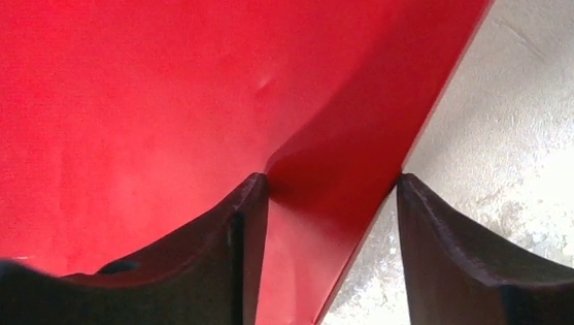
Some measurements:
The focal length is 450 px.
**Depth-wise, point x=452, y=62 or point x=490, y=49: which comes first?**
Point x=452, y=62, by the look of it.

**Please determine whether point x=67, y=225 is closer to the camera than point x=275, y=114.**
Nope.

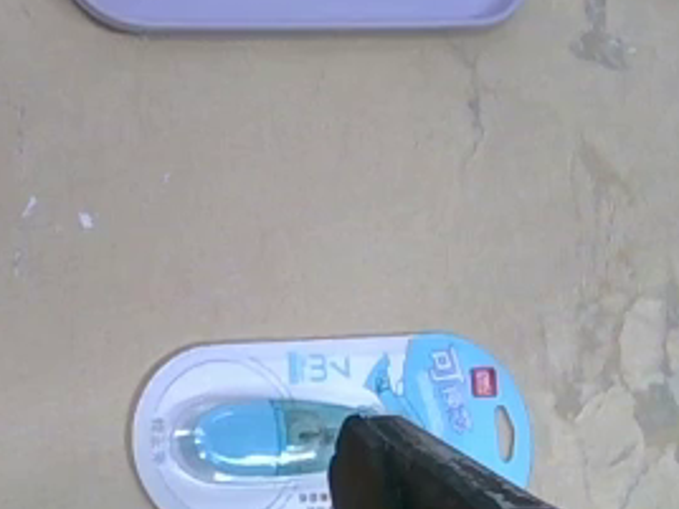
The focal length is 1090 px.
**Depth-wise, point x=399, y=36 or point x=82, y=148: which comes first?**
Point x=82, y=148, by the look of it.

**Please determine whether point x=267, y=196 is closer to the camera than point x=388, y=446.**
Nope.

